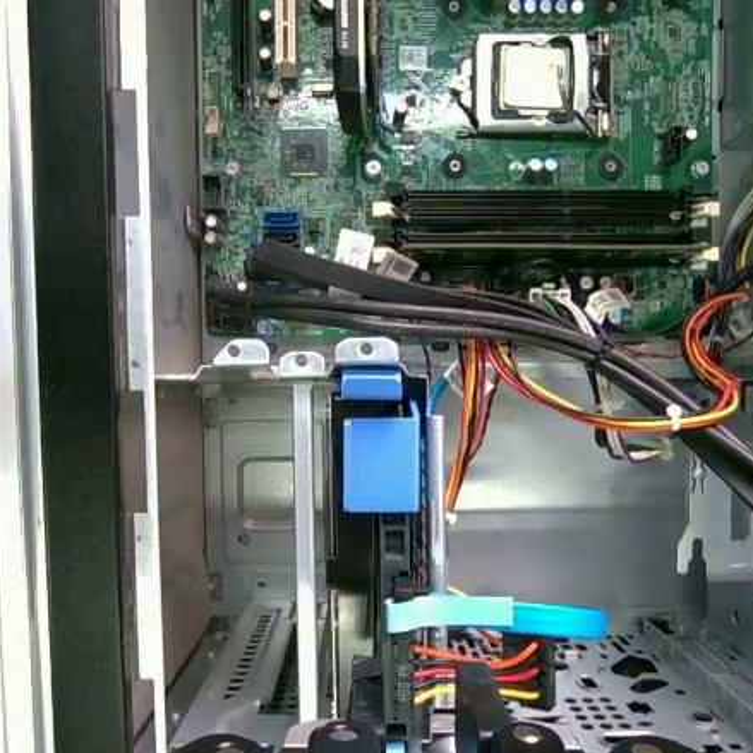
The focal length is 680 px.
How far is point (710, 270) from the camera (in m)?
0.326
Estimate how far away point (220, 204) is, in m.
0.313
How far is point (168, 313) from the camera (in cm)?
27.3
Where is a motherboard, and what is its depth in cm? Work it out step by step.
Pixel: (515, 146)
Endpoints: (201, 166), (712, 166)
Span in the image = 712 - 201 = 511 px
Actual span ≈ 24.3 cm
Distance = focal length · actual span / span in the image = 680 · 24.3 / 511 = 32.3 cm
